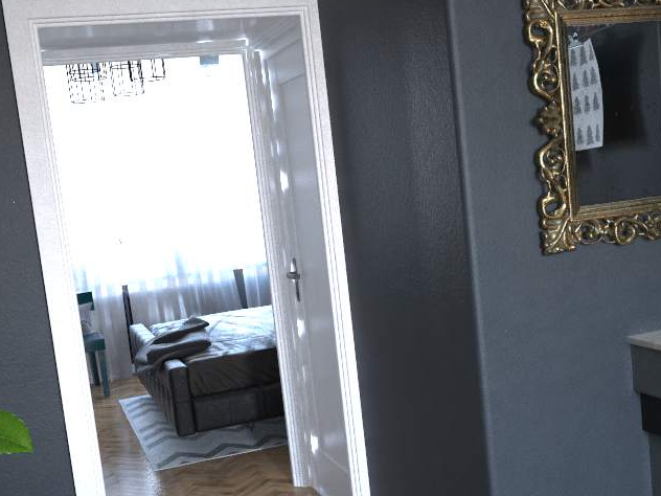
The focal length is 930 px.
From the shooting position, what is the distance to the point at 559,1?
266 centimetres

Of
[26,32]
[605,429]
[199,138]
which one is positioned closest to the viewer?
[605,429]

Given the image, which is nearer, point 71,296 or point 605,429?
point 605,429

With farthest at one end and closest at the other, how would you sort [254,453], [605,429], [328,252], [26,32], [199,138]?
[199,138] → [254,453] → [328,252] → [26,32] → [605,429]

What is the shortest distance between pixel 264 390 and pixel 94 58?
2167 mm

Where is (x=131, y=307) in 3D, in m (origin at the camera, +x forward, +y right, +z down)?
(7.97, -1.71, 0.51)

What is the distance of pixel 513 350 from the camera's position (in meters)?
2.69

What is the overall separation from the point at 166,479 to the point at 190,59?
4.13 meters

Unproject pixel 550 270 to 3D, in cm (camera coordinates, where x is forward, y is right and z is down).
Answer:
(272, 65, 7)

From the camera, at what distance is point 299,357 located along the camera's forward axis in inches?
180

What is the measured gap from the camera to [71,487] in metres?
3.42

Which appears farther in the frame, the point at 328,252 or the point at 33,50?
the point at 328,252

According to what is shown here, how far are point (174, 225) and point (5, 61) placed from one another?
4729mm

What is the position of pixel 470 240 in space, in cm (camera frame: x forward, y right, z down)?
(263, 40, -2)

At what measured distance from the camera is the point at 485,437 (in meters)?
2.68

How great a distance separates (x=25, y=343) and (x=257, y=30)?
70.2 inches

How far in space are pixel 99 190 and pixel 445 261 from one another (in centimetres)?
553

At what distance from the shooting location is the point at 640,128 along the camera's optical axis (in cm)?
277

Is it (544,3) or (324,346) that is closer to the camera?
(544,3)

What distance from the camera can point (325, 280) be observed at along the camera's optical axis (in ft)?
13.3

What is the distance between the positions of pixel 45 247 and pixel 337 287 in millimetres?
1116

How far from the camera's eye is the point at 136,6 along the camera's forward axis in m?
3.39

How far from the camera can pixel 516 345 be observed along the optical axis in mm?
2693
